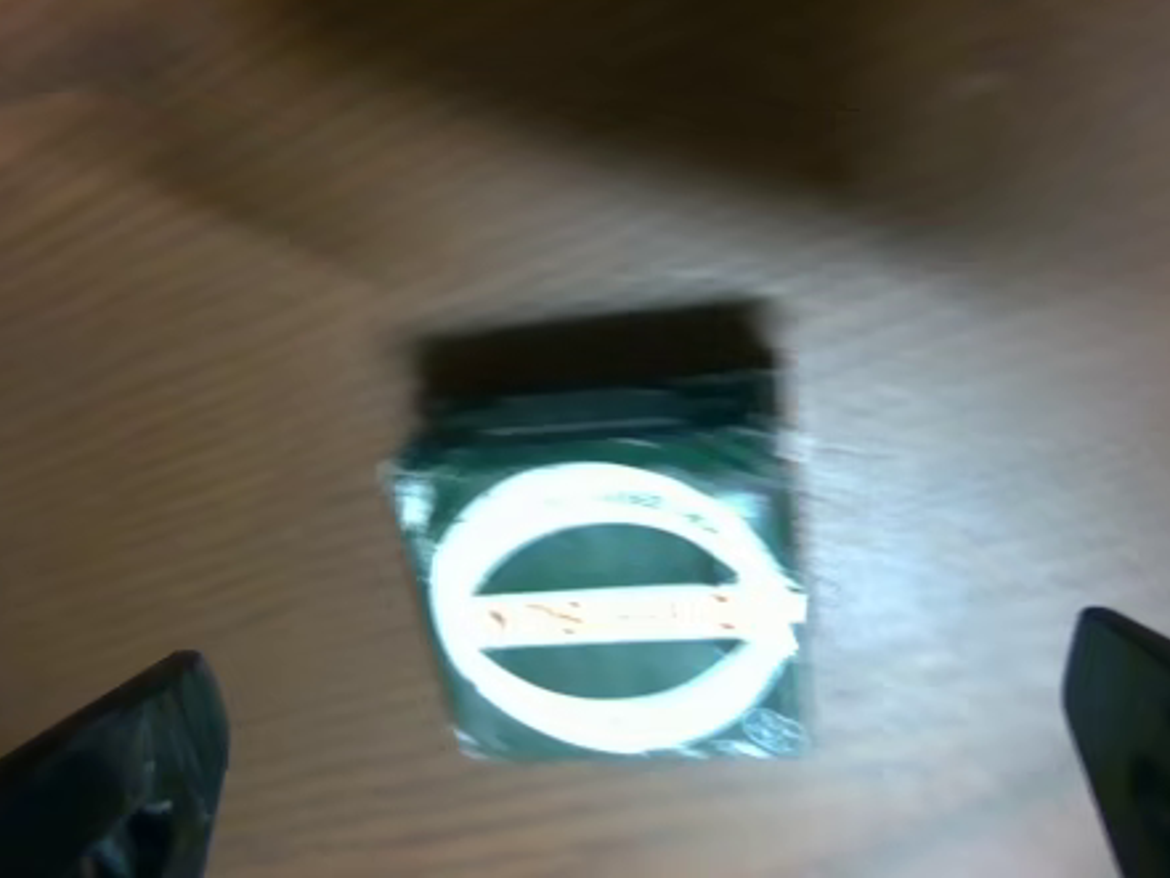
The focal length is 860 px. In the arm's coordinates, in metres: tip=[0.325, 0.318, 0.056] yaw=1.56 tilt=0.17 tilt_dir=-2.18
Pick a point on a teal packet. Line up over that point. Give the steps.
Teal packet: pixel (590, 497)
Where the gripper would land: (658, 536)
Gap right in the picture: about -0.011 m
Gap up in the picture: about 0.006 m
Picture right, in the arm's axes = (cos(yaw), sin(yaw)) = (cos(1.56), sin(1.56)) = (0.011, 1.000)
Picture up, in the arm's axes = (-sin(yaw), cos(yaw)) = (-1.000, 0.011)
Move = gap right * picture right + gap up * picture up = -0.011 * (0.011, 1.000) + 0.006 * (-1.000, 0.011) = (-0.006, -0.011) m
Goal = tip + move = (0.325, 0.318) + (-0.006, -0.011) = (0.319, 0.307) m
Distance to move = sqrt((-0.006)^2 + (-0.011)^2) = 0.013 m
Lined up to begin with (within 0.02 m)? 0.013 < 0.02, so yes
